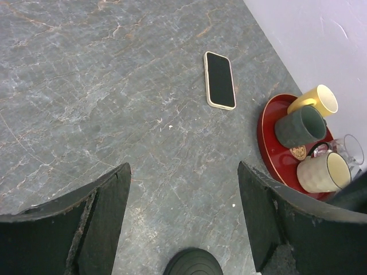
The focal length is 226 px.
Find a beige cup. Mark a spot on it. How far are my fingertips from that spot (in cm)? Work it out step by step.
Where the fingertips would meet: pixel (184, 166), depth: about 14.9 cm
Beige cup: pixel (321, 172), depth: about 50.5 cm
Ahead = object depth - fingertip depth = 50.5 - 14.9 = 35.6 cm
Right of the fingertips: about 30.7 cm
Down from the fingertips: about 5.8 cm
Total distance = sqrt(ahead^2 + right^2 + down^2) = sqrt(35.6^2 + 30.7^2 + 5.8^2) = 47.4 cm
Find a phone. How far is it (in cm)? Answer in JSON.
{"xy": [220, 79], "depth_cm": 54.3}
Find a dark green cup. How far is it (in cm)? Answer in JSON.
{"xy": [301, 126], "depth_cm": 50.8}
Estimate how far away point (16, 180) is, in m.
0.302
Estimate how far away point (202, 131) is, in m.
0.479
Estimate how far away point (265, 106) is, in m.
0.563
